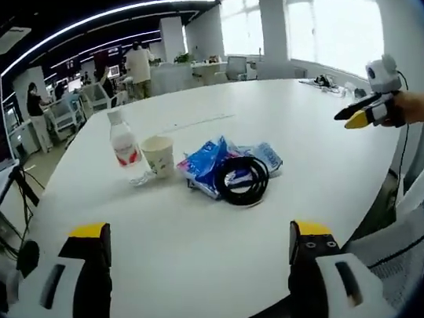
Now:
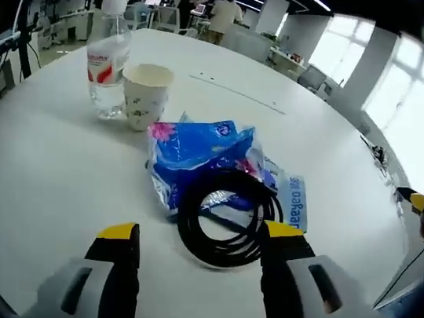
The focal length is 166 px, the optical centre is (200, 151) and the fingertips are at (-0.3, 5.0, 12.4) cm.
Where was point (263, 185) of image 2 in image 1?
[245, 157]
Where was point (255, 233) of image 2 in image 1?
[258, 179]
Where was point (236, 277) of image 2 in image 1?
[266, 202]
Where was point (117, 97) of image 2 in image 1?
[145, 166]
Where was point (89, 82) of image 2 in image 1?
[123, 166]
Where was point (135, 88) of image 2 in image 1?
[155, 154]
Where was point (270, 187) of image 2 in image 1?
[250, 156]
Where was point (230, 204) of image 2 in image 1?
[237, 176]
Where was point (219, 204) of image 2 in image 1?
[233, 179]
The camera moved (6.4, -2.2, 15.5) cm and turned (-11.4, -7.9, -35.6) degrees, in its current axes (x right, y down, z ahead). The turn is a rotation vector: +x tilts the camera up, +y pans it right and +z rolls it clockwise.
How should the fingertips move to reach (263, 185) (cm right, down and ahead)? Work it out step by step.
Match in image 1: (245, 157)
Lens distortion: small
With the camera's turn undone = (245, 157) rotated by (11.4, 7.9, 35.6) degrees = (267, 159)
Parallax in y = 159 - 185 = -26 px
Pixels from centre = 159 - 151 = 8 px
Depth = (focal length * move down - pixels from centre * move ahead) / parallax = (166 * (-2.2) - 8 * 15.5) / (-26) = (-365.2 - 124) / (-26) = -489.2 / (-26) = 18.8 cm
Right of the camera ~ 7.7 cm
Down from the camera ~ 4.1 cm
Offset = (right, down, depth) - fingertips = (7.7, 4.1, 18.8) - (-0.3, 5.0, 12.4) = (8.0, -0.9, 6.4) cm
Between the fingers? no
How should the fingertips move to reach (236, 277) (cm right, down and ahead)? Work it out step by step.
Match in image 1: (266, 202)
Lens distortion: too large to triangulate
Depth ~ 13.5 cm
Right of the camera ~ 3.9 cm
Down from the camera ~ 13.3 cm
Offset = (right, down, depth) - fingertips = (3.9, 13.3, 13.5) - (-0.3, 5.0, 12.4) = (4.2, 8.3, 1.1) cm
Between the fingers? no
